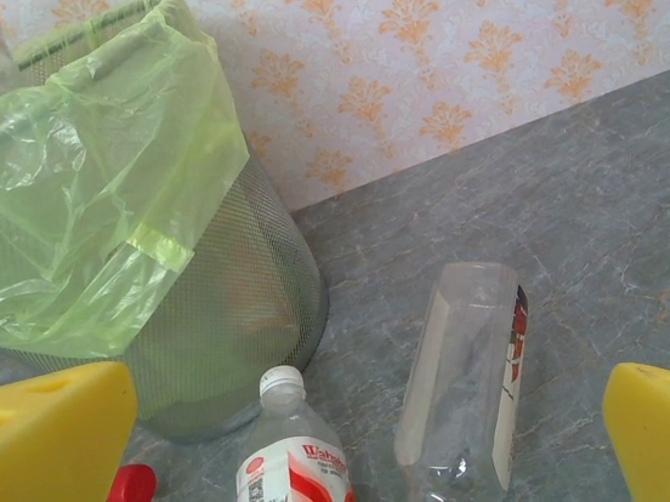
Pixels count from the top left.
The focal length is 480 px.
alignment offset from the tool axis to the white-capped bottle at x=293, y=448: left: 2 in, down: 7 in
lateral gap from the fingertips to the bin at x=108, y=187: left: 5 in
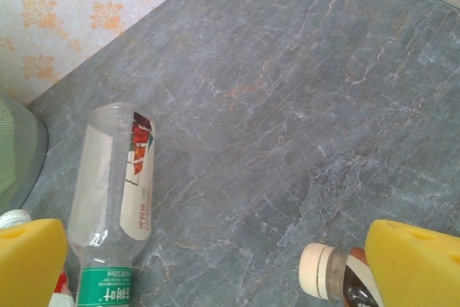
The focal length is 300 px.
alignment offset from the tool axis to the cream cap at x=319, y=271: right: 3 in, down: 4 in
